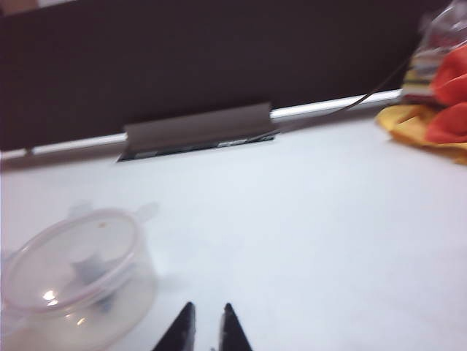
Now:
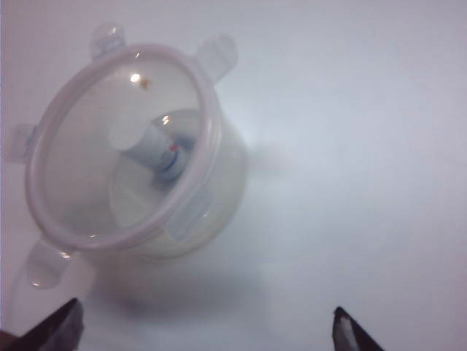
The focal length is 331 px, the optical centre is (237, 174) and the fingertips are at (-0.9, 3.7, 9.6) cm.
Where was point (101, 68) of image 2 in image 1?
[74, 221]
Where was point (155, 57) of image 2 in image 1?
[111, 214]
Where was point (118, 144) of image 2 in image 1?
[74, 258]
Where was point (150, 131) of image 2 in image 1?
[97, 254]
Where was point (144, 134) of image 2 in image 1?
[93, 254]
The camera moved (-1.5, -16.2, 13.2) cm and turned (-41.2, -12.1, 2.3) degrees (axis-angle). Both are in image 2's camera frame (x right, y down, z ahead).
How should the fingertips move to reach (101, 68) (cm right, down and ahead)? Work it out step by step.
Same point in image 1: (74, 221)
Lens distortion: small
Corrected for the turn = (74, 221) rotated by (41.2, 12.1, -2.3) degrees = (134, -29)
Shift in y = -29 − 68 = -97 px
Pixels from centre = -29 − 174 = -203 px
Depth = (focal length × move down − pixels from centre × move ahead) / shift = (331 × (-16.2) − (-203) × 13.2) / (-97) = (-5362.2 − (-2679.6)) / (-97) = -2682.6 / (-97) = 27.7 cm
Right of the camera = (x − centre x) × depth / focal length = (101 − 237) × 27.7 / 331 = -11.4 cm
Down from the camera = (y − centre y) × depth / focal length = (68 − 174) × 27.7 / 331 = -8.9 cm
Offset = (right, down, depth) − fingertips = (-11.4, -8.9, 27.7) − (-0.9, 3.7, 9.6) = (-10.5, -12.6, 18.1) cm
Between the fingers? no
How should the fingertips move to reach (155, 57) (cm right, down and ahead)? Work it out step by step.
Same point in image 1: (111, 214)
Lens distortion: small
Corrected for the turn = (111, 214) rotated by (41.2, 12.1, -2.3) degrees = (170, -42)
Shift in y = -42 − 57 = -99 px
Pixels from centre = -42 − 174 = -216 px
Depth = (focal length × move down − pixels from centre × move ahead) / shift = (331 × (-16.2) − (-216) × 13.2) / (-99) = (-5362.2 − (-2851.2)) / (-99) = -2511 / (-99) = 25.4 cm
Right of the camera = (x − centre x) × depth / focal length = (155 − 237) × 25.4 / 331 = -6.3 cm
Down from the camera = (y − centre y) × depth / focal length = (57 − 174) × 25.4 / 331 = -9.0 cm
Offset = (right, down, depth) − fingertips = (-6.3, -9.0, 25.4) − (-0.9, 3.7, 9.6) = (-5.4, -12.7, 15.8) cm
Between the fingers? no
